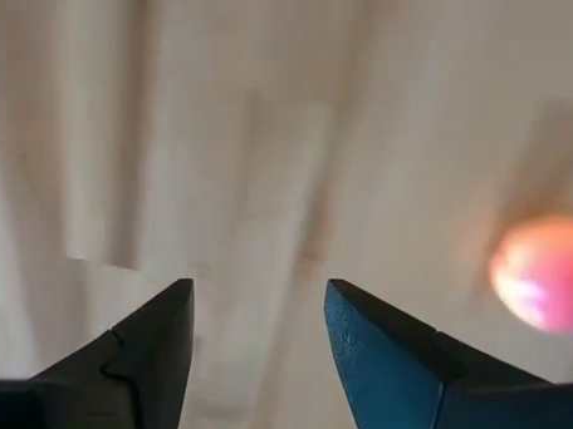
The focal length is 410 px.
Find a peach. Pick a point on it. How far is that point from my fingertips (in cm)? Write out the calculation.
Where the fingertips would meet: pixel (268, 300), depth ≈ 11.0 cm
Peach: pixel (548, 272), depth ≈ 18.6 cm
Forward = object depth - fingertip depth = 18.6 - 11.0 = 7.6 cm
Right of the fingertips ≈ 13.7 cm
Down from the fingertips ≈ 0.1 cm
Total distance = √(forward² + right² + down²) = √(7.6² + 13.7² + 0.1²) = 15.7 cm
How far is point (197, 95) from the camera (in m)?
0.221
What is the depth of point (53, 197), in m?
0.262
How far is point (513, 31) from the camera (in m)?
0.188
